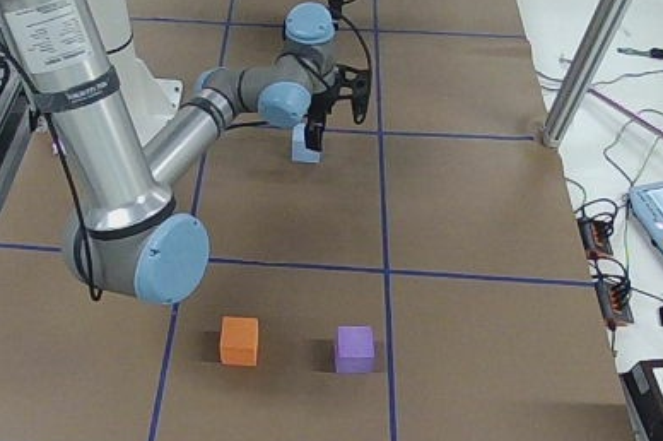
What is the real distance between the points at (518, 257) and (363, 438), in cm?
50.6
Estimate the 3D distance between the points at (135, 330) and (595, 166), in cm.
117.2
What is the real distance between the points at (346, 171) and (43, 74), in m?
0.835
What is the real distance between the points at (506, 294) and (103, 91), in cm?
85.1
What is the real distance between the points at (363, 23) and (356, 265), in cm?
82.3
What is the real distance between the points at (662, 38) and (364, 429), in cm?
160.2
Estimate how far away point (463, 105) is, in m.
1.514
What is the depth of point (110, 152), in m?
0.714
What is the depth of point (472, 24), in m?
1.711
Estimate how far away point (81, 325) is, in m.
1.160
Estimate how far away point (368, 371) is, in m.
1.104
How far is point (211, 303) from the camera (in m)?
1.190
